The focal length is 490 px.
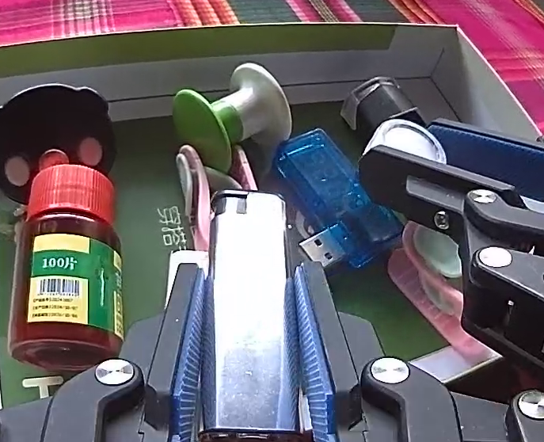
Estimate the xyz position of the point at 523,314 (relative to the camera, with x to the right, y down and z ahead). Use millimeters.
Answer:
(47, 19, 83)

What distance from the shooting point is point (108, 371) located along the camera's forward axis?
82 mm

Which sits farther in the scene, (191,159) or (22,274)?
(191,159)

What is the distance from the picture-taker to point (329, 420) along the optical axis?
78mm

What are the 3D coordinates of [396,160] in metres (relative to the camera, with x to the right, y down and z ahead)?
(0.038, -0.018, 0.144)

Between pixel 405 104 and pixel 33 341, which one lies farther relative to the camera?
pixel 405 104

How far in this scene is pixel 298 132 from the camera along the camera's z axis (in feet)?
0.661

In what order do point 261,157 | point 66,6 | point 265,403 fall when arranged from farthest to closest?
point 66,6, point 261,157, point 265,403

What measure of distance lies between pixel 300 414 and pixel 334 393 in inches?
1.27

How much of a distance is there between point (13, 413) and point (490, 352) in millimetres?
153

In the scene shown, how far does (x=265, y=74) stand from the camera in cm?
16.7

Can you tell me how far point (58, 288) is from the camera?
114 millimetres

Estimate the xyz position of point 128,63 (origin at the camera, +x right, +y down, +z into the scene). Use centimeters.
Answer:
(-5.6, -6.0, 17.6)

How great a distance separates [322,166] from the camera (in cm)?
17.5

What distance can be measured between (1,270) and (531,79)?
0.307 meters

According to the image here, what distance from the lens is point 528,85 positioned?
0.881 feet

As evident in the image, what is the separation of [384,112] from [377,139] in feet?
0.120

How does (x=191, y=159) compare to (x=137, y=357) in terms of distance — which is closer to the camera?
(x=137, y=357)

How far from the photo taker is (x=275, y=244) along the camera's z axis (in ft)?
0.423

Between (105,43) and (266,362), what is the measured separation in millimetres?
129

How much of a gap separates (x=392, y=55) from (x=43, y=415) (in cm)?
20.6

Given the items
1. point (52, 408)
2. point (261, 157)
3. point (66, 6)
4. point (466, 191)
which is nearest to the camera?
point (52, 408)

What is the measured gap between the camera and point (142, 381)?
0.080 m
